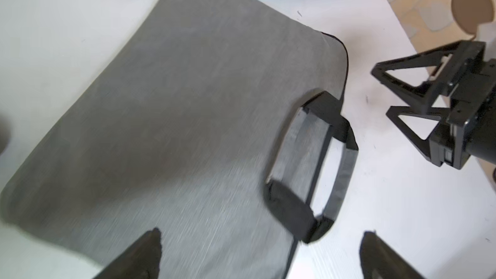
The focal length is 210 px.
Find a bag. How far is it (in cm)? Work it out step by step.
Pixel: (209, 109)
Edge pixels: (90, 85), (333, 220)
Apparent size = √((333 - 90)² + (220 - 85)²) = 278 px
Physical size ≈ 34.6 cm
Distance from the camera = focal length · physical size / apparent size = 210 · 34.6 / 278 = 26.1 cm
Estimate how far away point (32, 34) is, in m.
0.28
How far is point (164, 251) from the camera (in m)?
0.22
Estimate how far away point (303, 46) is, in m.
0.33
